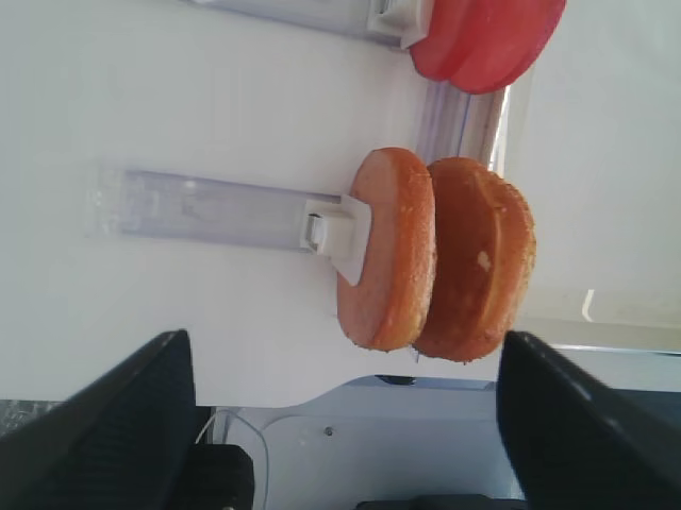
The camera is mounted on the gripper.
> Is the spot at column 176, row 39 farther from the camera than the spot at column 27, row 443, or is it the other way around?
the spot at column 176, row 39
> Find the depth of the spot at column 571, row 415.
8.5cm
> Estimate how far from the lens the spot at column 252, row 397 is.
30.1cm
> Does the spot at column 487, row 254 fall at a range of less than 40cm from the camera?
yes
> How do the spot at column 80, row 233 and the spot at column 611, row 210 compare, which is closer to the camera?
the spot at column 80, row 233
> What's the as-the-crow-flies distance from the spot at column 487, row 254 to the spot at column 611, row 210?
16.5cm
